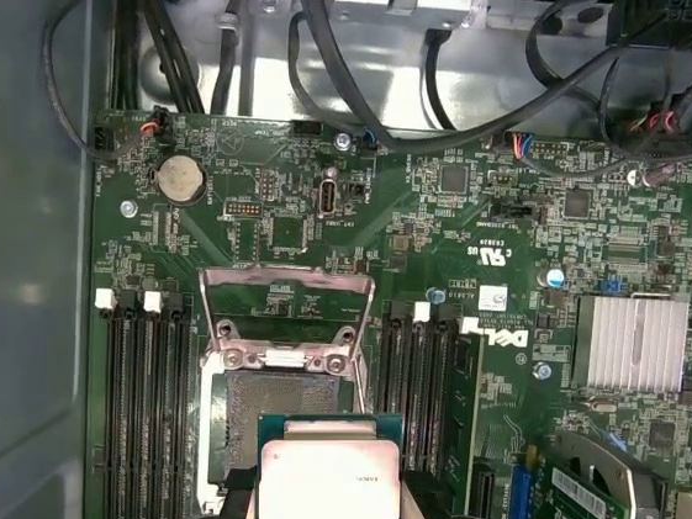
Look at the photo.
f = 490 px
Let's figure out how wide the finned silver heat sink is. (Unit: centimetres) 4.3 centimetres.
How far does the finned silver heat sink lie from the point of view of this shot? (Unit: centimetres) 21.7 centimetres.
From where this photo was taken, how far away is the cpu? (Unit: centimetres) 14.3 centimetres.
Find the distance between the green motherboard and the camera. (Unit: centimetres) 22.3 centimetres.
